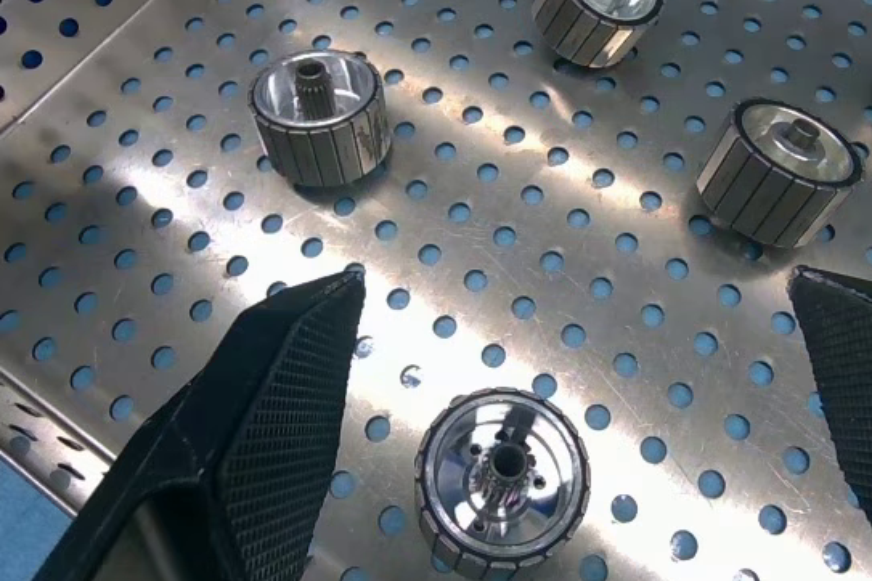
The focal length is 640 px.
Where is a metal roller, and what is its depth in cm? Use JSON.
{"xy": [779, 170], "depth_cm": 16.6}
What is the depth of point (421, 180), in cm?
20.3
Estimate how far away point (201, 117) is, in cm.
21.1
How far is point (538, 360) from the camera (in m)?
0.178
